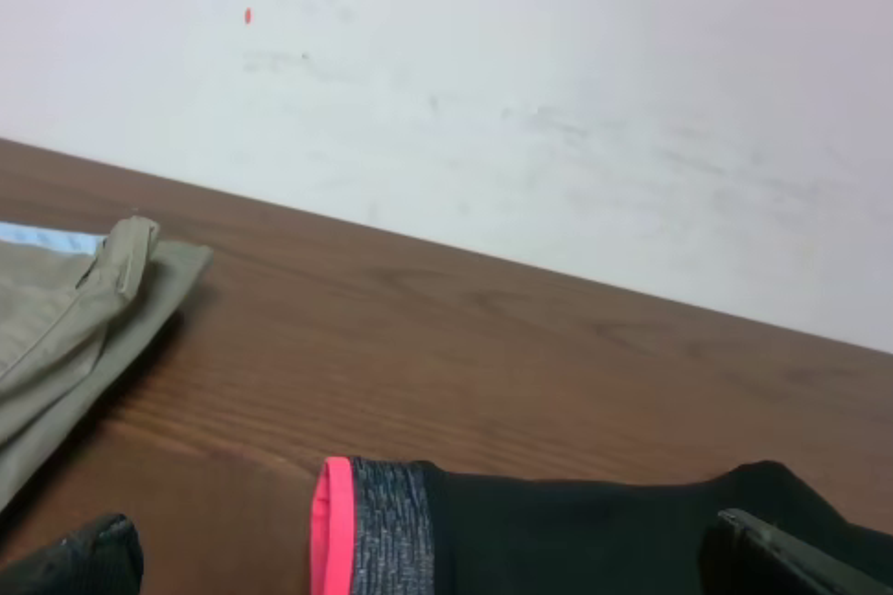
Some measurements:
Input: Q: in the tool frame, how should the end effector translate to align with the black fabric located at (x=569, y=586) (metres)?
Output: right 0.071 and down 0.166
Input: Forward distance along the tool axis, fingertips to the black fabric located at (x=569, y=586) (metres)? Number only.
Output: 0.136
